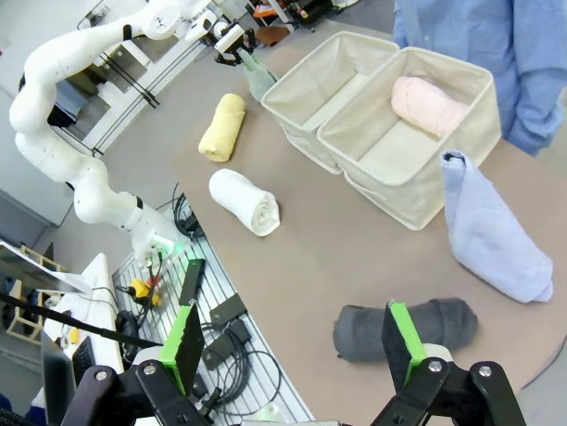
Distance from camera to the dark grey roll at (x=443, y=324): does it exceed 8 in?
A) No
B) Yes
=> B) Yes
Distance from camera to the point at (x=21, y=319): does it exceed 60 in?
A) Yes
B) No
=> A) Yes
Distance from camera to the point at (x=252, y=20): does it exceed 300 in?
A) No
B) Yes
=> A) No
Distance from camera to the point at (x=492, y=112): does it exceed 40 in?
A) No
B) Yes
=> A) No
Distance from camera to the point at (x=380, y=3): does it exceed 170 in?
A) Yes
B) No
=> B) No
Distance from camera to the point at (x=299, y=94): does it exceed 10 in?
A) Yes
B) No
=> A) Yes
